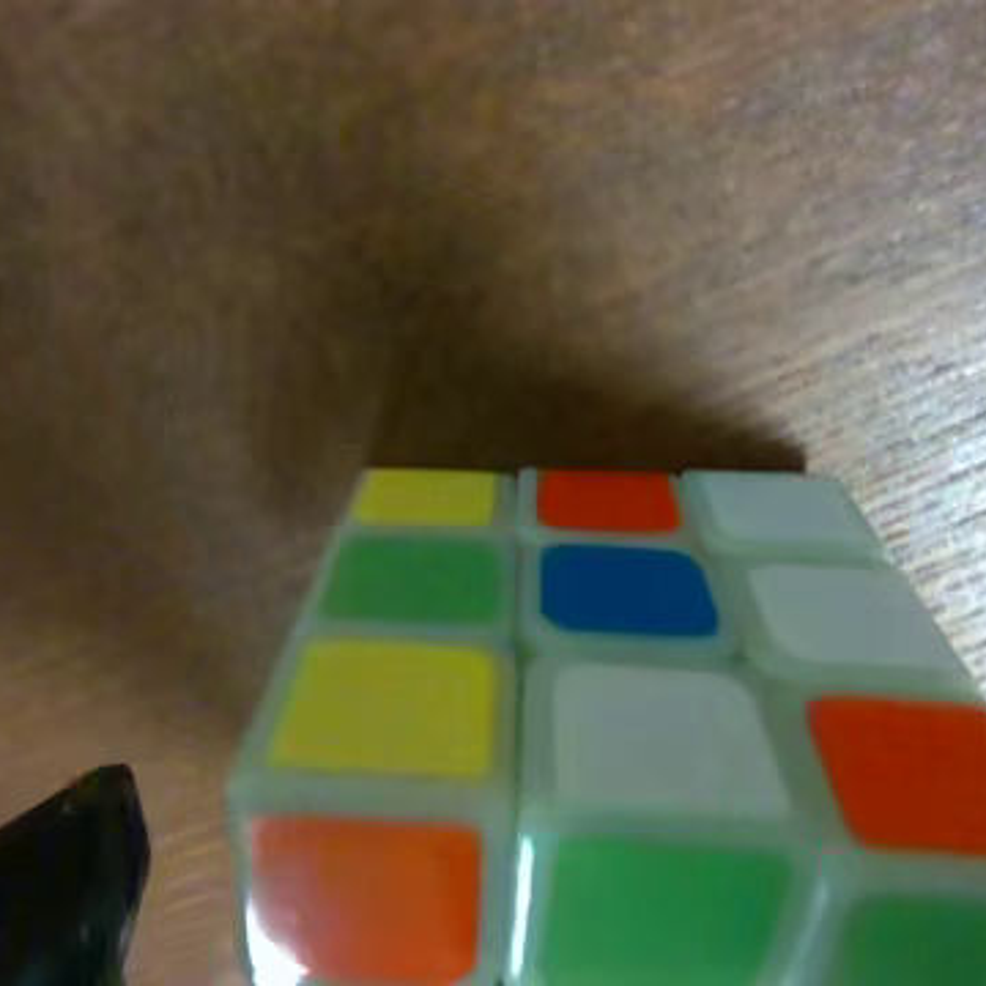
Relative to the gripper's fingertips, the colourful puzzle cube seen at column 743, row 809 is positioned 16mm right, 29mm up and 29mm back.
